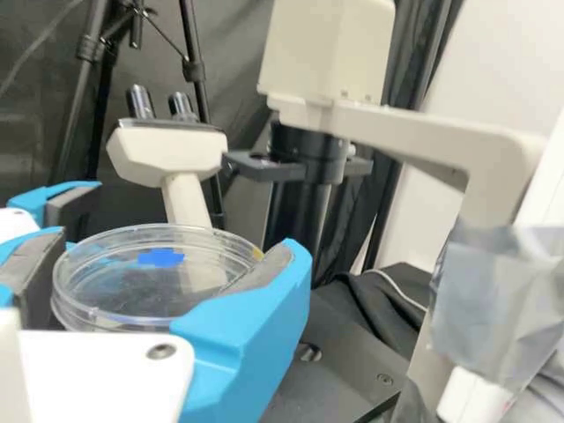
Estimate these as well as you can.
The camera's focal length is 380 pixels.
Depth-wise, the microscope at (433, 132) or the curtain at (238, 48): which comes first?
microscope

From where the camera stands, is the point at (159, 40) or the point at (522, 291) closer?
point at (522, 291)

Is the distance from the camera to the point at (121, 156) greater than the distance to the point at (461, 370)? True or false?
True.

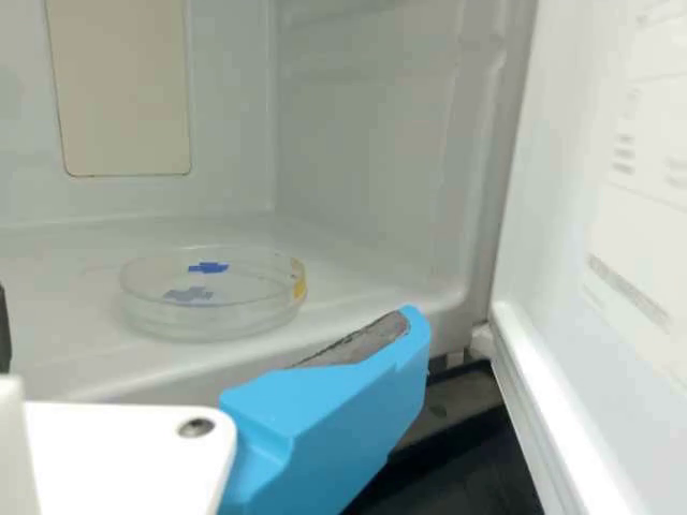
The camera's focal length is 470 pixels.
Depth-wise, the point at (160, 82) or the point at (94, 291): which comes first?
point at (94, 291)

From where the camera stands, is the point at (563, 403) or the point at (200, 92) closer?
point at (563, 403)

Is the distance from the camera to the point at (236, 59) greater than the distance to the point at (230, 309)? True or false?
True.

